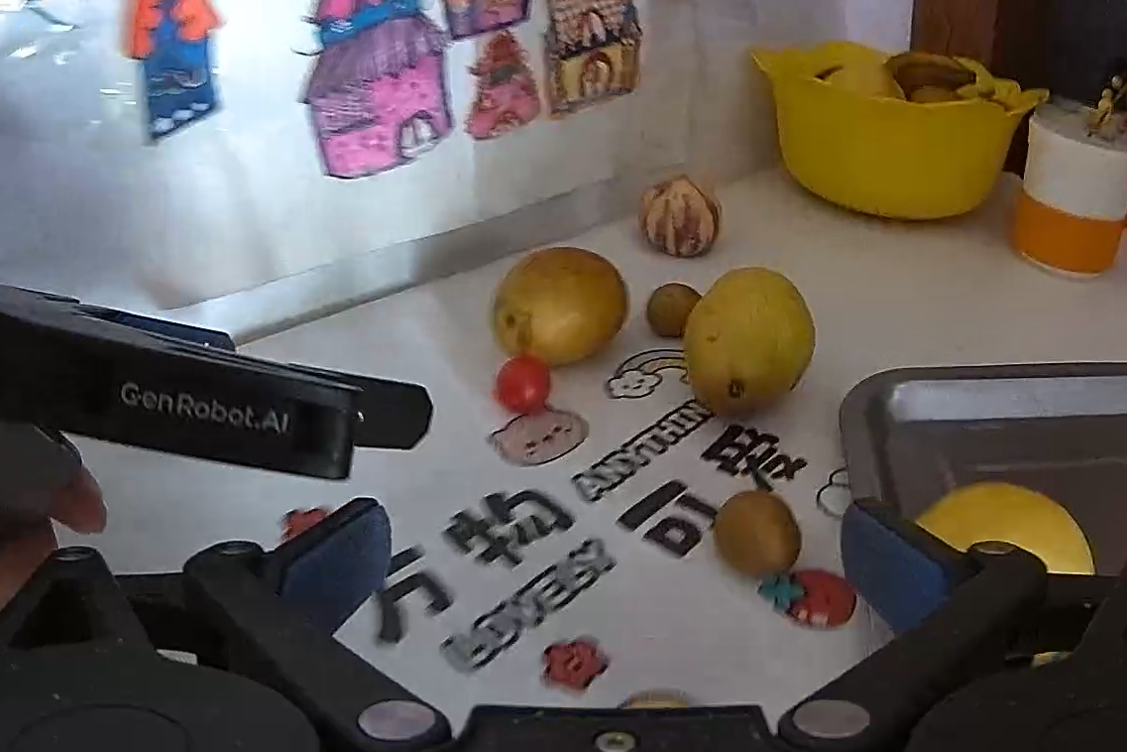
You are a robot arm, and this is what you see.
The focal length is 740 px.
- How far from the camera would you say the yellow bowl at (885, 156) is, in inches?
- 17.3 in.
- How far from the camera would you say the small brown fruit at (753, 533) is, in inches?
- 8.6 in.
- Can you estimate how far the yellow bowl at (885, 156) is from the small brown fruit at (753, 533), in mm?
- 307 mm.
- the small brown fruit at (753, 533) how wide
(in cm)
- 2.6 cm.
